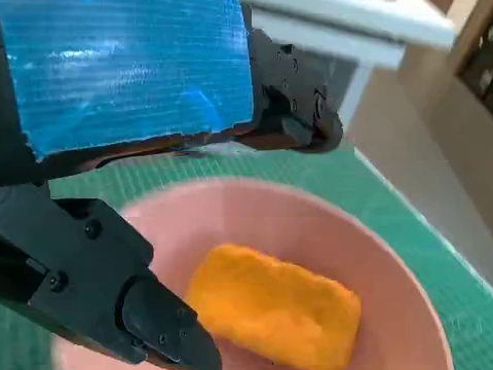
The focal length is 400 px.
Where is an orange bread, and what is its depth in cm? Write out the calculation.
Pixel: (277, 309)
Edge pixels: (194, 274), (353, 342)
Span in the image = √((353 − 194)² + (342 − 274)²) = 173 px
True span ≈ 11.3 cm
Depth = focal length × true span ÷ span in the image = 400 × 11.3 ÷ 173 = 26.1 cm
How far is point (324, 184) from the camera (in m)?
0.461
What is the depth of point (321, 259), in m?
0.295
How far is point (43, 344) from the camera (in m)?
0.256
